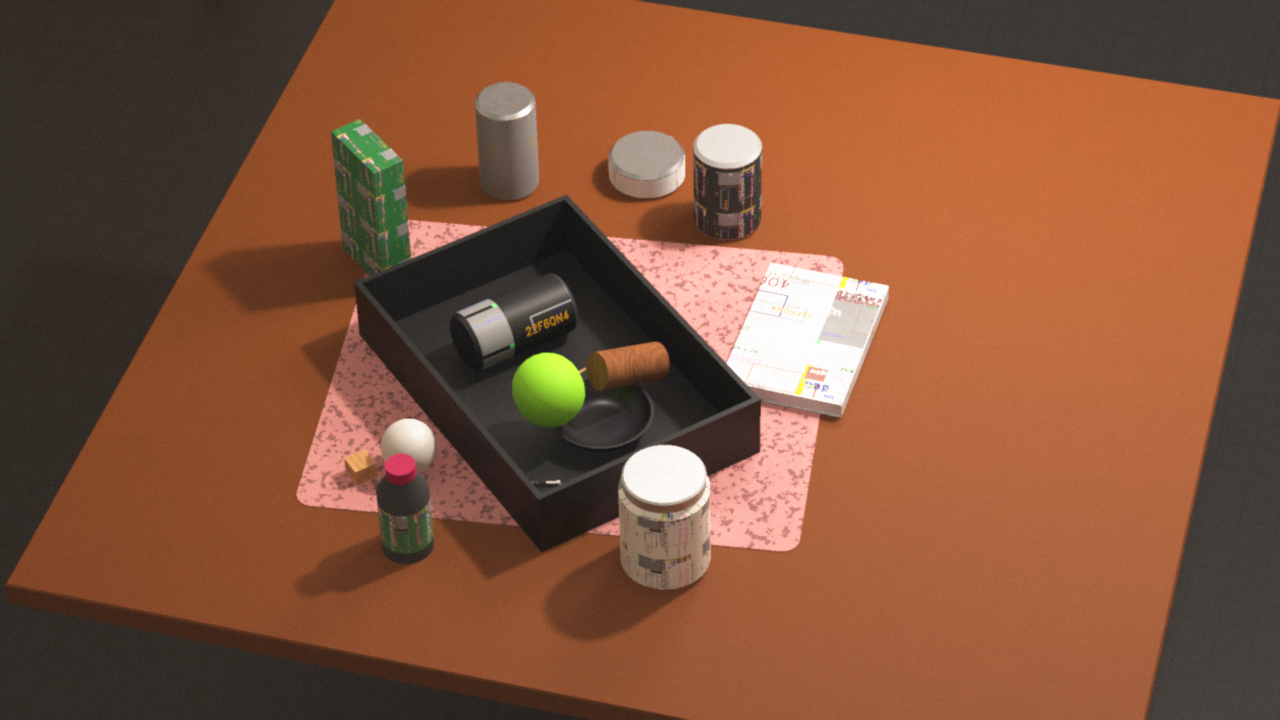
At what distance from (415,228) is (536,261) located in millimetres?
149

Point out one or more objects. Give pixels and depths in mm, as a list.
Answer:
- block (360,467): 3405 mm
- bottle (404,511): 3283 mm

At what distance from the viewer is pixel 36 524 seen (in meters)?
4.233

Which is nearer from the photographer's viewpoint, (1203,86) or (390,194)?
(390,194)

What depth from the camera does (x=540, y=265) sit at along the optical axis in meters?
3.650

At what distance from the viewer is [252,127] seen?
4.802 meters

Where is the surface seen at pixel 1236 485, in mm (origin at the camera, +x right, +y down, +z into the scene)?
(752, 158, 4245)

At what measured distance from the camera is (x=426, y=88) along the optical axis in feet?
12.743

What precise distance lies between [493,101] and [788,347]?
439mm

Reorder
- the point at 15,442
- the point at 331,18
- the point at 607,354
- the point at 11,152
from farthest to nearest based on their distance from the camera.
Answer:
1. the point at 11,152
2. the point at 15,442
3. the point at 331,18
4. the point at 607,354

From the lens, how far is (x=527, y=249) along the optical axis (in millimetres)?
3633

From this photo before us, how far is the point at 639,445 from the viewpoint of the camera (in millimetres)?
3444

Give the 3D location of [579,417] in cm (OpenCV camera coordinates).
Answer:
(-6.2, 5.9, 347.0)

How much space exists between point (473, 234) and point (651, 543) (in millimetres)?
489

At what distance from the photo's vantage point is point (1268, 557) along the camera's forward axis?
13.627 ft

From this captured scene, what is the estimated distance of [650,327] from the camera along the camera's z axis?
11.637 ft

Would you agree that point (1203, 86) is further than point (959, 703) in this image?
Yes

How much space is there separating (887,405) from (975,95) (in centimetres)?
52.5
